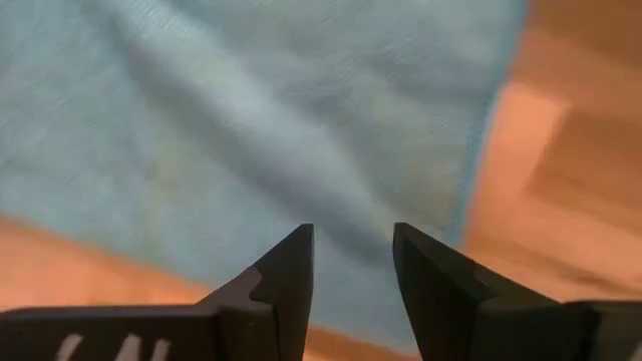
### How far are you from the cloth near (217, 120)? Measure from the fingertips. Use inches. Digits only.
3.1

